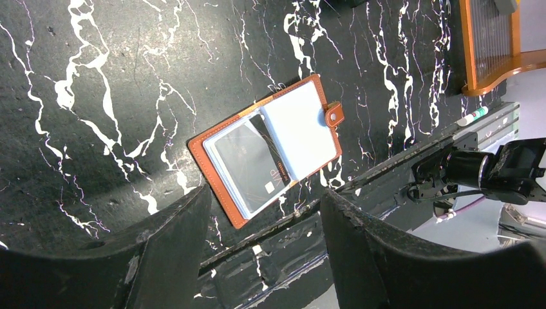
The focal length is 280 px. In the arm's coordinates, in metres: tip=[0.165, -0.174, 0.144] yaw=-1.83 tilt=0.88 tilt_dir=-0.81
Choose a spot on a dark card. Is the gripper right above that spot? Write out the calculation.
Dark card: at (245, 147)
Where the gripper would land: (191, 157)
Offset right in the image ≈ 0.050 m
Offset up in the image ≈ 0.008 m
Image right, in the arm's axes = (cos(yaw), sin(yaw)) = (cos(-1.83), sin(-1.83)) = (-0.256, -0.967)
Image up, in the arm's axes = (-sin(yaw), cos(yaw)) = (0.967, -0.256)
Move = offset right × image right + offset up × image up = 0.050 × (-0.256, -0.967) + 0.008 × (0.967, -0.256) = (-0.005, -0.050) m
New position = tip + move = (0.165, -0.174) + (-0.005, -0.050) = (0.160, -0.224) m
Distance to move = √((-0.005)² + (-0.050)²) = 0.050 m
Lined up (within 0.02 m)? 0.050 ≥ 0.02, so no
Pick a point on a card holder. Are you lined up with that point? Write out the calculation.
Card holder: at (287, 125)
Where the gripper would land: (191, 157)
Offset right in the image ≈ 0.101 m
Offset up in the image ≈ 0.029 m
Image right, in the arm's axes = (cos(yaw), sin(yaw)) = (cos(-1.83), sin(-1.83)) = (-0.256, -0.967)
Image up, in the arm's axes = (-sin(yaw), cos(yaw)) = (0.967, -0.256)
Move = offset right × image right + offset up × image up = 0.101 × (-0.256, -0.967) + 0.029 × (0.967, -0.256) = (0.002, -0.105) m
New position = tip + move = (0.165, -0.174) + (0.002, -0.105) = (0.167, -0.279) m
Distance to move = √(0.002² + (-0.105)²) = 0.105 m
Lined up (within 0.02 m)? 0.105 ≥ 0.02, so no
